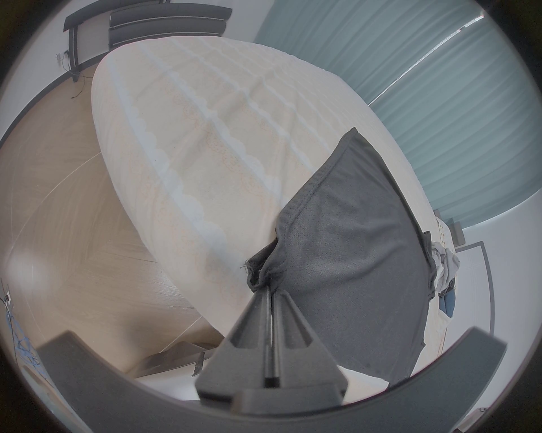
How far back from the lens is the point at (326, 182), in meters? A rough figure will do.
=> 0.19 meters.
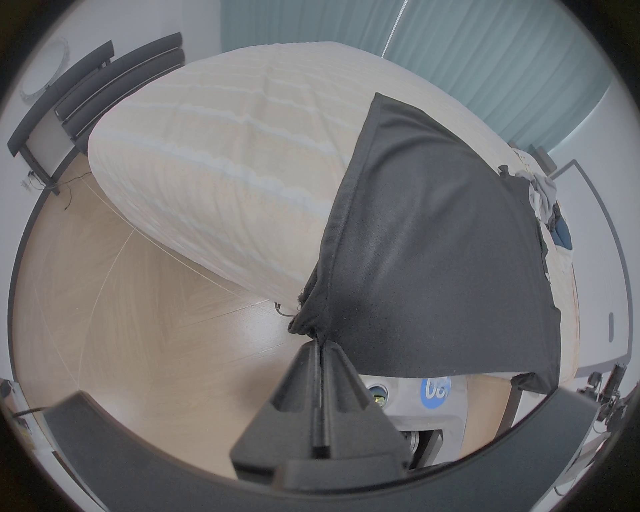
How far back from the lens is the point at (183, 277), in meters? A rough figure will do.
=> 0.48 meters.
